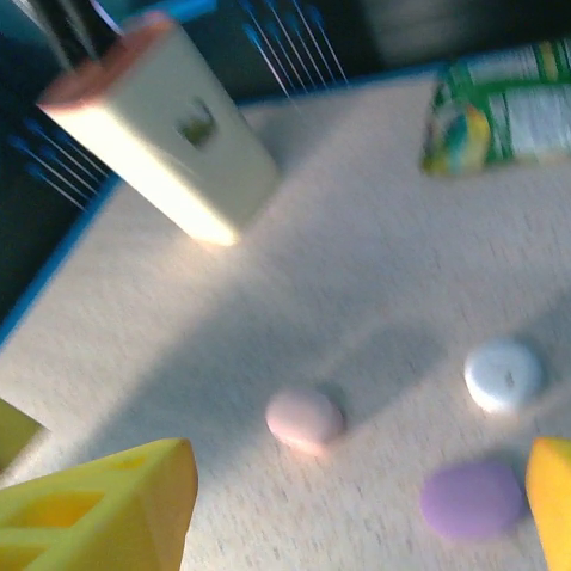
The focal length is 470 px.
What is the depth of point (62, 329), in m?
0.61
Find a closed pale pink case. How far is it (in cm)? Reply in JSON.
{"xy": [305, 418], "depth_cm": 34.1}
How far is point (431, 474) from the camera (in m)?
0.28
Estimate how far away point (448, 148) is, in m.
0.43
